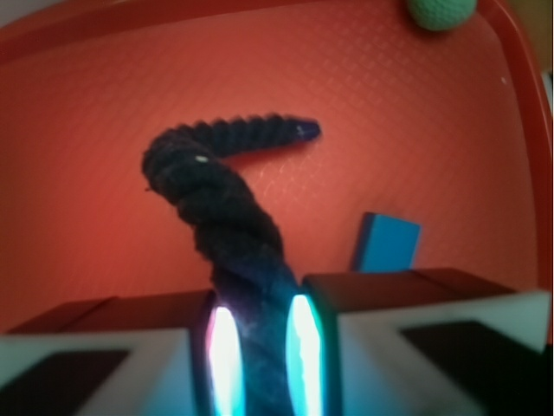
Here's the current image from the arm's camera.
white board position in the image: not in view
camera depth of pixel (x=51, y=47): 156 mm
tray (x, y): (x=96, y=96)
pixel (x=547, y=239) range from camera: 169 mm
